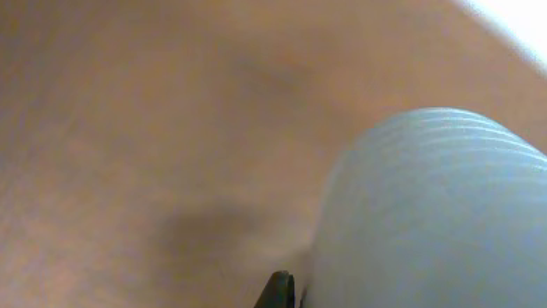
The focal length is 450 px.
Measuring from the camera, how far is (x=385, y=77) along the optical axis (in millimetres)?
323

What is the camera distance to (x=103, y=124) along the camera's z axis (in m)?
0.282

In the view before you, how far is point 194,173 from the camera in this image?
0.299 m

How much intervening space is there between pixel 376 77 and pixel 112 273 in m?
0.219

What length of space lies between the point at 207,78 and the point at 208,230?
0.100 metres

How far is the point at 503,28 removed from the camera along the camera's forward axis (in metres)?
0.341

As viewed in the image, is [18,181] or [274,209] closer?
[18,181]

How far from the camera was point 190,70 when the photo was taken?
290mm

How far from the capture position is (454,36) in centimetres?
33.2

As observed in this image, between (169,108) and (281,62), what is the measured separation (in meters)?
0.079

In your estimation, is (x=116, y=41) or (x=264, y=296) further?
(x=116, y=41)

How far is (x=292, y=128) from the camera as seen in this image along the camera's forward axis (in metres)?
0.311

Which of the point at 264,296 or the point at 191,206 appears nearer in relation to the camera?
the point at 264,296

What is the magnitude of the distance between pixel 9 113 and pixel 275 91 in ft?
0.518

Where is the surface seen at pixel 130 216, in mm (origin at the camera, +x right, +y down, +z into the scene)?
(-89, 39, 293)

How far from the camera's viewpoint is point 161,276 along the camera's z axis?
302 millimetres

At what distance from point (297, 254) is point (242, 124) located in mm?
100

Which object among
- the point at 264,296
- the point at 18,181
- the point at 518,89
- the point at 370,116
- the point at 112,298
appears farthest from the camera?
the point at 518,89

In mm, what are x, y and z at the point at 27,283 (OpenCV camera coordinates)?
(-146, 77, 284)

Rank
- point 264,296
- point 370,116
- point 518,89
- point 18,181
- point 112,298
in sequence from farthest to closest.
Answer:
point 518,89 > point 370,116 > point 112,298 > point 18,181 > point 264,296

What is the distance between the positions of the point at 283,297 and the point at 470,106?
1.012 feet

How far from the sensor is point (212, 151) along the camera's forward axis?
0.984ft

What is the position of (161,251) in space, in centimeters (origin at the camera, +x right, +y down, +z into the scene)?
(-7.1, 6.3, 30.0)
